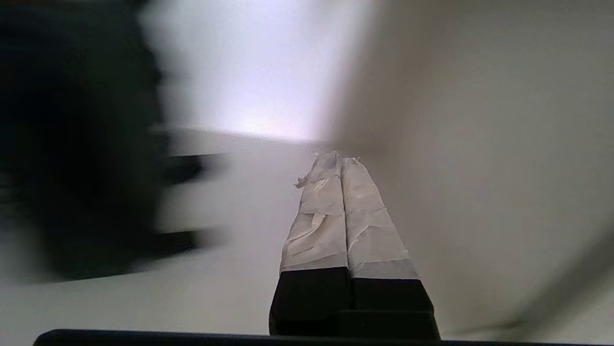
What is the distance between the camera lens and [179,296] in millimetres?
348

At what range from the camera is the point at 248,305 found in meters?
0.357

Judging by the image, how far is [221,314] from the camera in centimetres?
34.8

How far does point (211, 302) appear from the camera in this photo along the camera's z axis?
1.161ft
